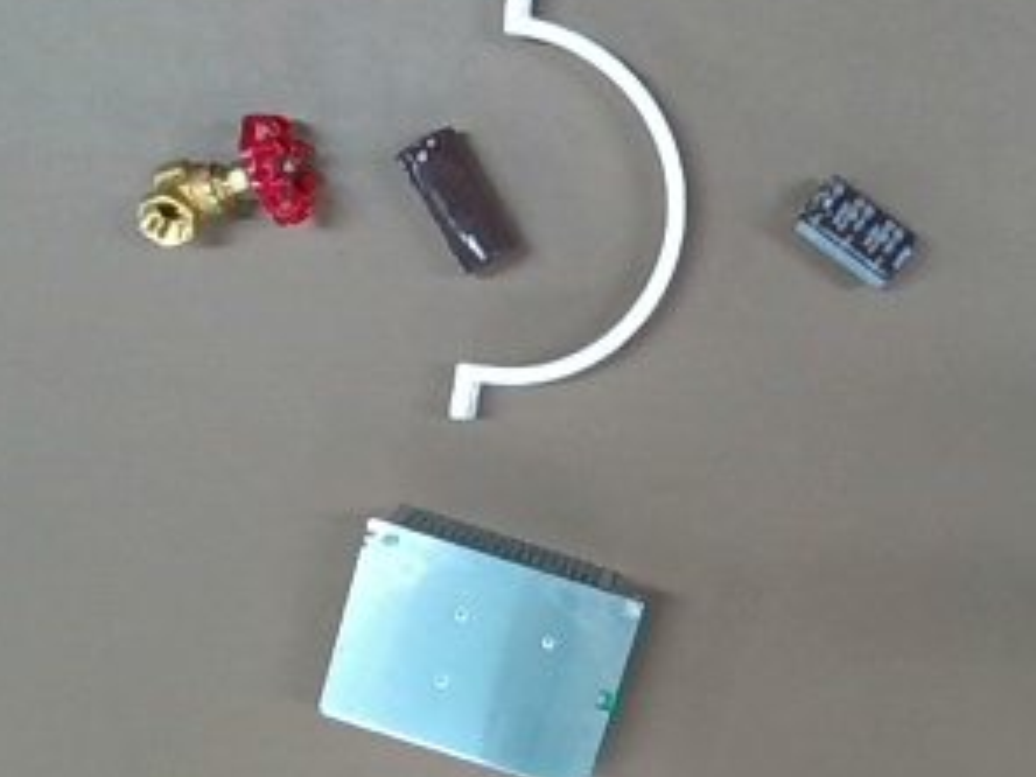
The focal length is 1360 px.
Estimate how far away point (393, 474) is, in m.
0.65
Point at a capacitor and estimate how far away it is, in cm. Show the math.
Location: (460, 197)
Edges: (425, 134), (500, 269)
Apparent size = √((500 - 425)² + (269 - 134)²) = 154 px
Real size ≈ 6.8 cm
Depth = focal length · real size / apparent size = 1360 · 6.8 / 154 = 60.1 cm
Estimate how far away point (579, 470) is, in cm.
64.2
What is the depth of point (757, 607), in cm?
64.6
